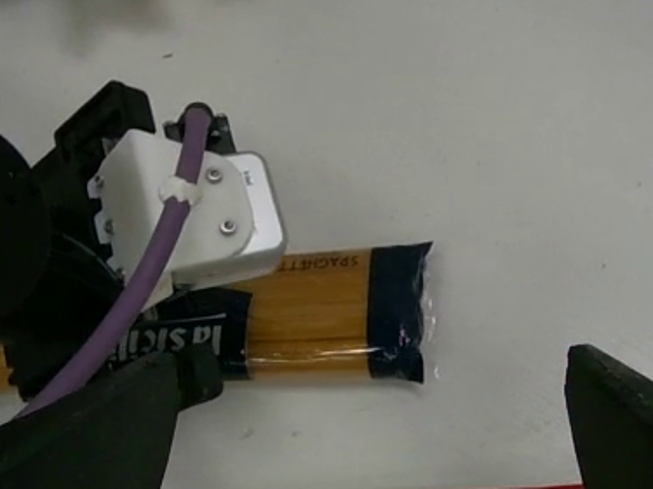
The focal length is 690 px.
(1) distance from camera to the spot at pixel column 378, row 181? Use inches. Number only.
Solution: 16.9
(2) what is distance of the spot at pixel column 632, row 187 to the camera
Use inches. Number only.
Solution: 15.1
(3) What distance is the spot at pixel column 477, row 2 from the camera at? Use inches. Number only.
Solution: 19.3
(4) How far off is the spot at pixel column 626, row 444 from whoever took this picture? Use inches. Number only.
Solution: 4.0
